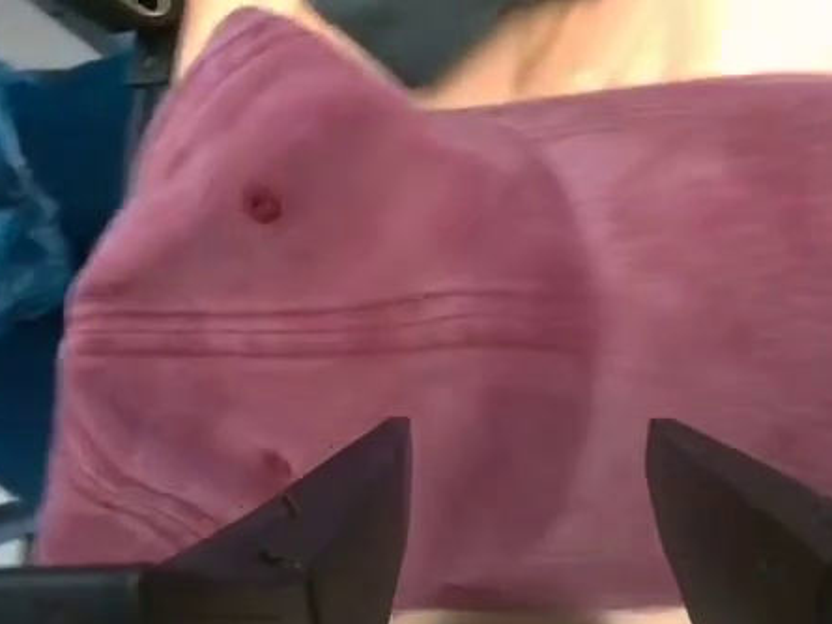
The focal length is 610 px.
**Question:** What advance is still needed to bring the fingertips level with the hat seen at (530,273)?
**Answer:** 4.2 centimeters

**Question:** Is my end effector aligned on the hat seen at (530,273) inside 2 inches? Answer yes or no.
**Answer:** Yes

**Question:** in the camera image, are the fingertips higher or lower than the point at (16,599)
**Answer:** Higher

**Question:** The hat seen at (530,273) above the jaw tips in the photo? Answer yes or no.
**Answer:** Yes

